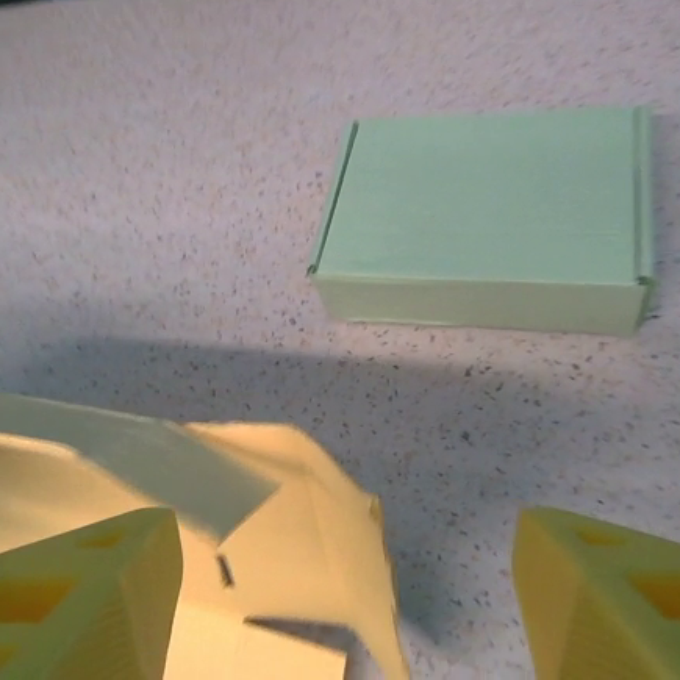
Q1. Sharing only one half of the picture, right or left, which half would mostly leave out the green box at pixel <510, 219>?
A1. Left.

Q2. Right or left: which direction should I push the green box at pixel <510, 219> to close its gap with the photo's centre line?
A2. Left.

